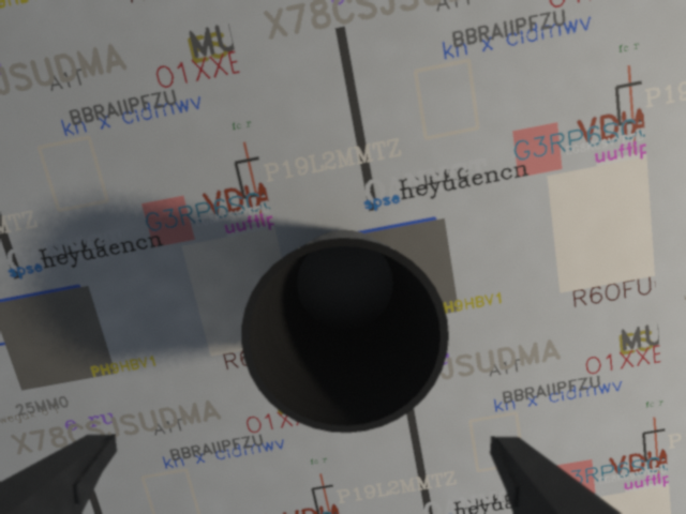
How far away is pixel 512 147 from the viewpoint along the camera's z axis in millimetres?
255

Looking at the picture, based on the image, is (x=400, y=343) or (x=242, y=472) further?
(x=242, y=472)

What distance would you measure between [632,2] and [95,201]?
0.846 feet

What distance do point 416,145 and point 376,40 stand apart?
0.049 meters

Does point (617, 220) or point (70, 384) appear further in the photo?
point (70, 384)

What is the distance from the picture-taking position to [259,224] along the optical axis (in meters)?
0.264

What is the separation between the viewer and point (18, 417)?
0.288 meters

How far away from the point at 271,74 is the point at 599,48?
14.6 cm

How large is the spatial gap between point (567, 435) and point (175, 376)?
0.205 m

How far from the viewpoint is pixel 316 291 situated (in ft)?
0.877

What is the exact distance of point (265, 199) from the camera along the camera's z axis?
261 mm

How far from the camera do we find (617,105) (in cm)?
25.1

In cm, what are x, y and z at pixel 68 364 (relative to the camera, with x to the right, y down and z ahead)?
(-13.9, 5.5, 28.1)

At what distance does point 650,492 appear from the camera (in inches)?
11.68

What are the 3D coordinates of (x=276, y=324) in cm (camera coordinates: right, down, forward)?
(-2.8, 2.8, 22.9)

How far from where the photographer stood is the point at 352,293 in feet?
0.878
